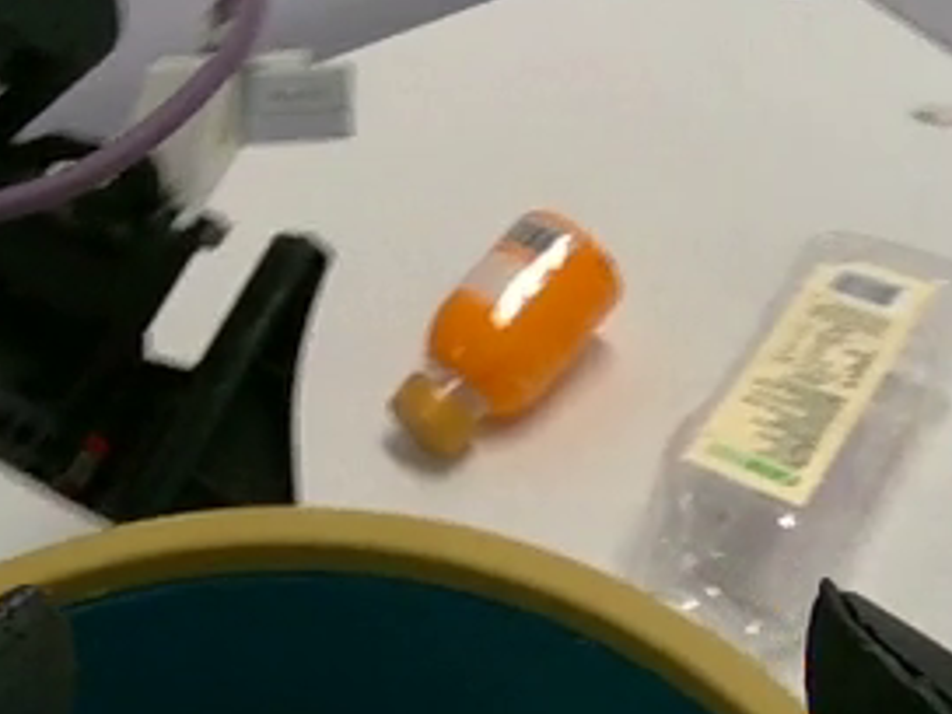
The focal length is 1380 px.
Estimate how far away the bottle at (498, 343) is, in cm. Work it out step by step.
True size ≈ 12.4 cm
Opposite edges: (413, 441), (590, 238)
Size in pixels = √((590 - 413)² + (441 - 238)²) = 269 px
Distance from the camera = focal length · true size / size in pixels = 1380 · 12.4 / 269 = 63.6 cm
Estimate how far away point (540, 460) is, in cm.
64.5
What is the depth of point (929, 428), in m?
0.642
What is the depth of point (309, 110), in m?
0.423
